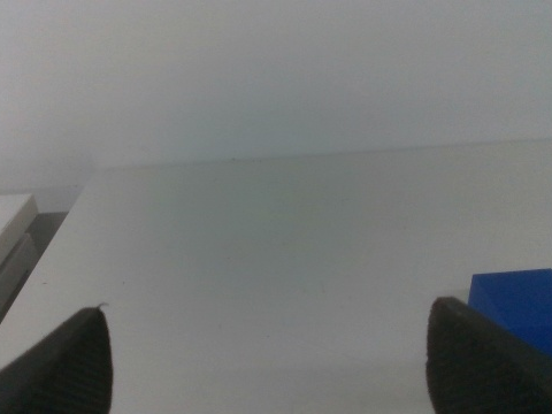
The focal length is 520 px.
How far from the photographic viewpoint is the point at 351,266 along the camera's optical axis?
16.91 inches

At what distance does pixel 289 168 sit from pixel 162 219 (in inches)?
6.43

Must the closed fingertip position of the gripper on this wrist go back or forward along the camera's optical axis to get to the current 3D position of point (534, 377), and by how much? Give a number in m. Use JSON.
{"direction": "back", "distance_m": 0.036}

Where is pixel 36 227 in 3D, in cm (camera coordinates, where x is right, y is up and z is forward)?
(-27.1, -2.3, 58.0)

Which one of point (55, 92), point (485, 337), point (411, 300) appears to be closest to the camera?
point (485, 337)

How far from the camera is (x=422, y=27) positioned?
0.560 m

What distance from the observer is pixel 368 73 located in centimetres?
58.1

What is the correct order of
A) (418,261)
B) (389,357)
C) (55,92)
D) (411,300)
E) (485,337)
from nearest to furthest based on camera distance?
(485,337) → (389,357) → (411,300) → (418,261) → (55,92)

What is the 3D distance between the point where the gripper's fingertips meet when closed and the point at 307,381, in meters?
0.227

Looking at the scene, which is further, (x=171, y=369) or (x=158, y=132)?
(x=158, y=132)

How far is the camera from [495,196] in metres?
0.515

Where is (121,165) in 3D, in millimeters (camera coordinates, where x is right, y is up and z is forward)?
(-189, 51, 629)

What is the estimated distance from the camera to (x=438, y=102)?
23.64 inches

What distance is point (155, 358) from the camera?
1.159ft

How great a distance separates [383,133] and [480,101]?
0.111 m

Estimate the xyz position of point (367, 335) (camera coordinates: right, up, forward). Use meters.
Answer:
(0.063, -0.088, 0.360)

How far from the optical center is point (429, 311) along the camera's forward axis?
1.239ft

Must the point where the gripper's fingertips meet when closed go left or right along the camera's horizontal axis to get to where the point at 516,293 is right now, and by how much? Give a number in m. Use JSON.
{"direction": "right", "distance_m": 0.140}

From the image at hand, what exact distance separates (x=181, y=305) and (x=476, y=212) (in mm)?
284

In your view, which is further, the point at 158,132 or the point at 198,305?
the point at 158,132

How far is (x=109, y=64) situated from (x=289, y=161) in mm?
228

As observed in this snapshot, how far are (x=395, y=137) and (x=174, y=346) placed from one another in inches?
14.92

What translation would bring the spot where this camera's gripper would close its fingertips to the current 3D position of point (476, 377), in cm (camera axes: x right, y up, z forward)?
(3.7, -0.2, -2.1)

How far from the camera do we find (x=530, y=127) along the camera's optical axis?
0.618m

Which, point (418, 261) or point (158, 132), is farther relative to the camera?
point (158, 132)

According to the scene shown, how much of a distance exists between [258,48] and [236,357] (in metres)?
0.347

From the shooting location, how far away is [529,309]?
29.7 centimetres
